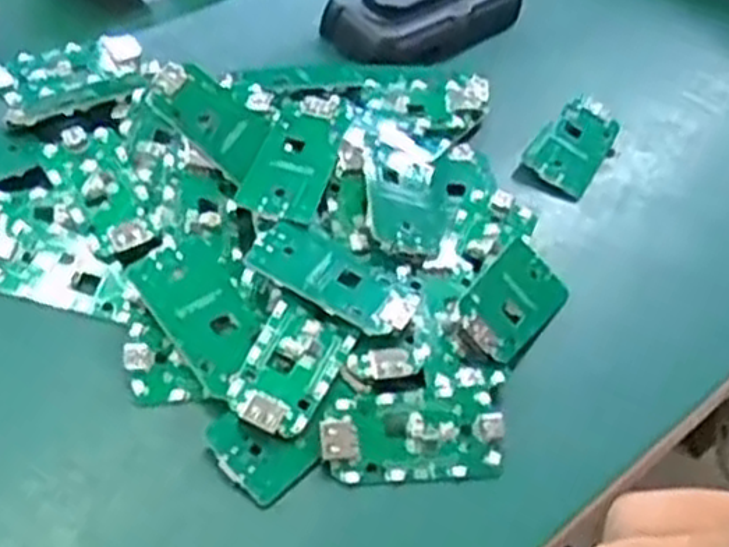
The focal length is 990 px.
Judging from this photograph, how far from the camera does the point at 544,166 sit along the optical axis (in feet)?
1.474

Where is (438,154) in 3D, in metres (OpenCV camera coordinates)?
(0.032, -0.051, 0.429)

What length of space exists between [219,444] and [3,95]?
19.9 cm

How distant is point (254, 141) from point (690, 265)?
0.201m

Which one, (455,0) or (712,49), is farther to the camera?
(712,49)

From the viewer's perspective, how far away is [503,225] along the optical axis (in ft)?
1.353

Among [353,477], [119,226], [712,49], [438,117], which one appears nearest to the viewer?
[353,477]

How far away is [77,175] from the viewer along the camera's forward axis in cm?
38.6

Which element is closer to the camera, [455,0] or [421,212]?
[421,212]

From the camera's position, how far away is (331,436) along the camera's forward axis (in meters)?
0.333

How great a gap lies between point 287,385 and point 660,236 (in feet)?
0.655

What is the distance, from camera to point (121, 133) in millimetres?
402

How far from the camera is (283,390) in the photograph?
0.341m

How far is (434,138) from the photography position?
0.441m

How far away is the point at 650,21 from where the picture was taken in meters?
0.558

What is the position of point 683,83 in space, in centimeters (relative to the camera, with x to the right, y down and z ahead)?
(16.5, -9.9, 52.1)

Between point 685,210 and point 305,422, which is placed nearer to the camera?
point 305,422

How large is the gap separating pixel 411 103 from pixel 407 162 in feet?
0.145

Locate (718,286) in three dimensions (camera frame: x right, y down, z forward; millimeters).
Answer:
(155, 6, 440)

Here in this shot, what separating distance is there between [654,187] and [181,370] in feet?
0.800

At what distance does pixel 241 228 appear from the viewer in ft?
1.279

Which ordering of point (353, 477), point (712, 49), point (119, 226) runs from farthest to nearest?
1. point (712, 49)
2. point (119, 226)
3. point (353, 477)
